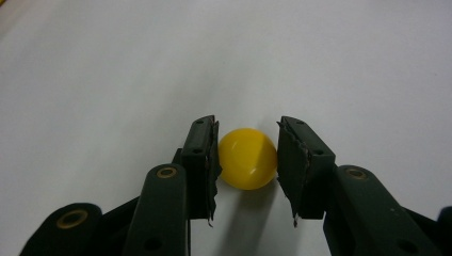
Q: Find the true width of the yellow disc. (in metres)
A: Approximately 0.023 m.
